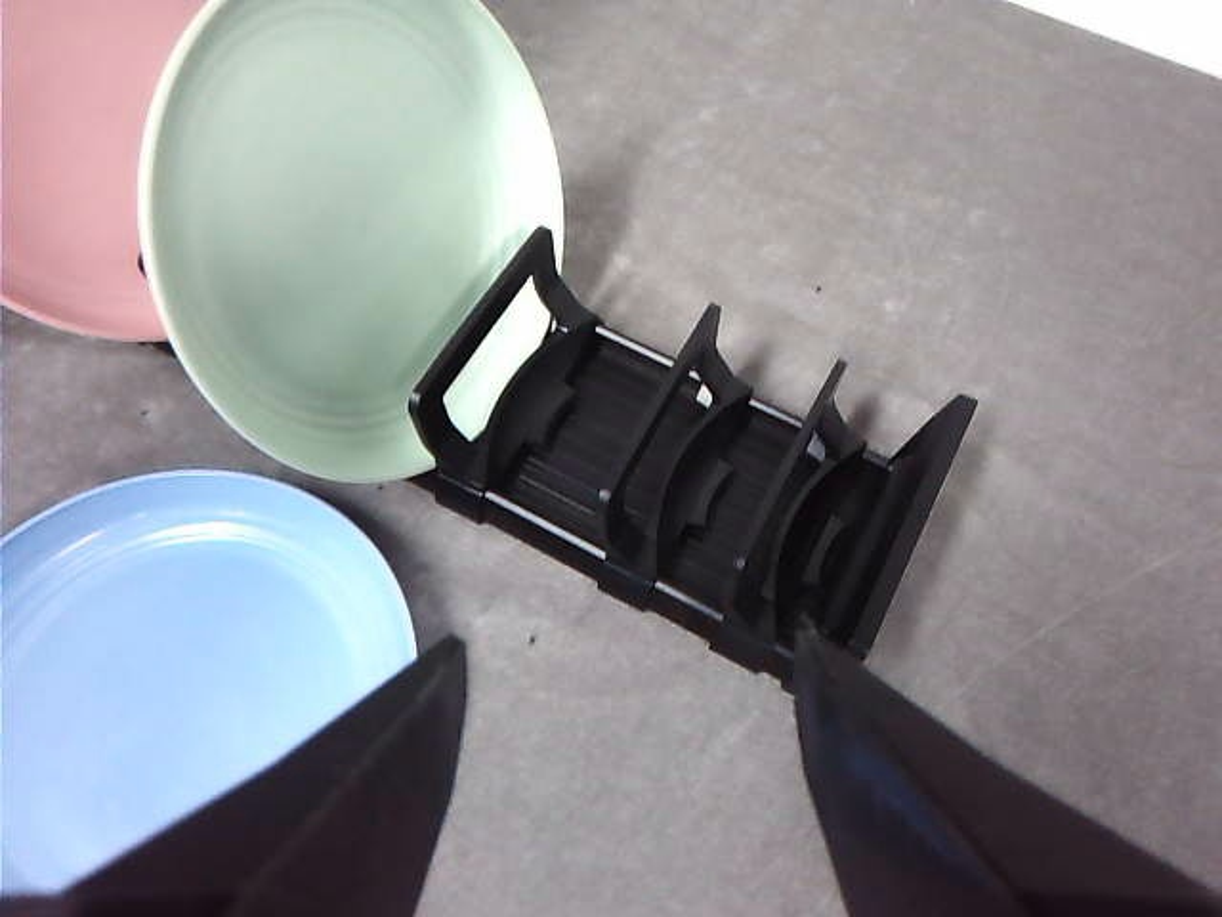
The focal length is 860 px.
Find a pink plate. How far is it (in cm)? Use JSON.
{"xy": [83, 58], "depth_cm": 37.4}
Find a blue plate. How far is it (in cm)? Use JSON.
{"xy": [197, 616], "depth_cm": 34.9}
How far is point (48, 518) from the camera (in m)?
0.339
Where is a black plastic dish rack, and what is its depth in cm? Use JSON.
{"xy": [652, 511], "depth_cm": 34.5}
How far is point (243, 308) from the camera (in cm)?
31.2
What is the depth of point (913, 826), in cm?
8.0
